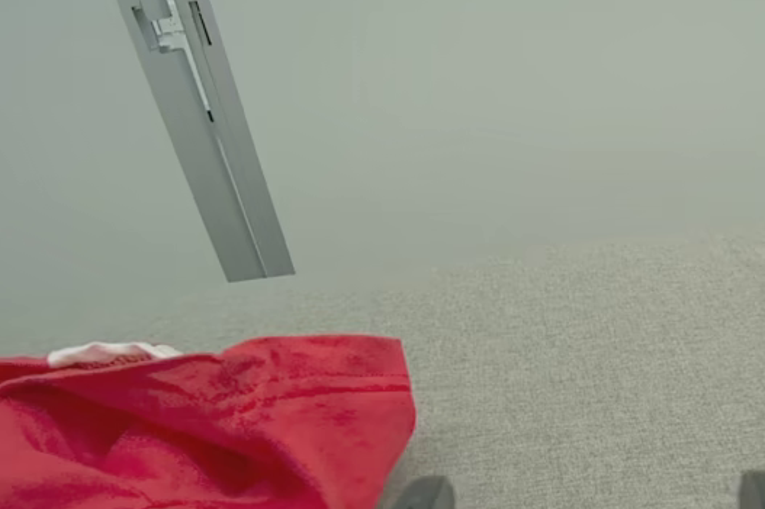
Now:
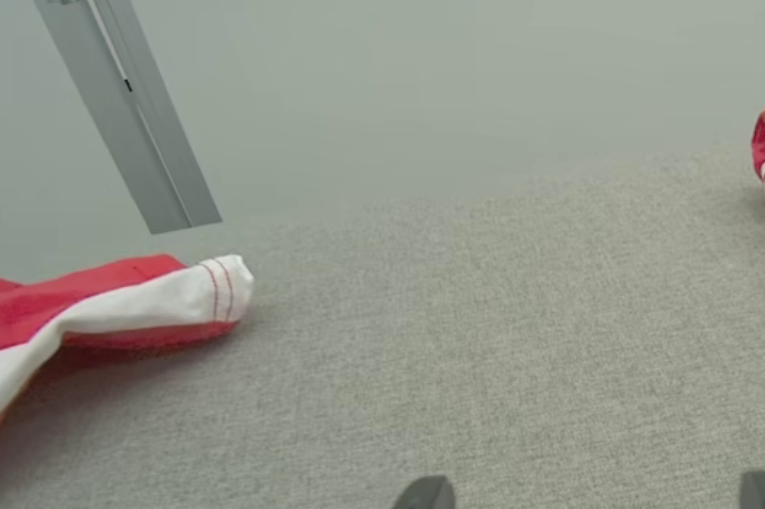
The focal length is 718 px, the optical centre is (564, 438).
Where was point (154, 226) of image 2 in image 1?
[231, 276]
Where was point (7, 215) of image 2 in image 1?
[89, 246]
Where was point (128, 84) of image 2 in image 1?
[215, 132]
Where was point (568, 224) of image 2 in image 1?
[640, 305]
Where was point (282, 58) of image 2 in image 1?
[363, 116]
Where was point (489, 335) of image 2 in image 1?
[564, 418]
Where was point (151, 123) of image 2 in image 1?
[233, 170]
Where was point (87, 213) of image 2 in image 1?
[164, 250]
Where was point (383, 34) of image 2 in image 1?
[461, 98]
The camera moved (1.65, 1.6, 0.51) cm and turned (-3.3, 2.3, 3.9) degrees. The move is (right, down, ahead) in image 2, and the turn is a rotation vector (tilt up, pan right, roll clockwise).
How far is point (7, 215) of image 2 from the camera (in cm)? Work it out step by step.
Same point in image 1: (89, 246)
Lens distortion: too large to triangulate
Depth ≈ 68.6 cm
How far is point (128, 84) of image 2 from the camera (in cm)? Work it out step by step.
Same point in image 1: (215, 132)
Lens distortion: too large to triangulate
Depth ≈ 63.9 cm
